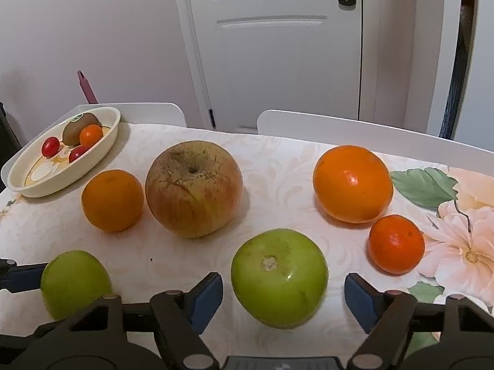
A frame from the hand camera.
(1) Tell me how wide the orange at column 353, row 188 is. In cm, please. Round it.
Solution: 6 cm, roughly.
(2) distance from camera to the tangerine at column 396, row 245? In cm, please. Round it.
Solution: It's about 17 cm away.
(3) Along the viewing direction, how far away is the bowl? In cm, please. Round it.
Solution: Roughly 25 cm from the viewpoint.
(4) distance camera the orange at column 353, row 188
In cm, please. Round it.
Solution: Approximately 19 cm.
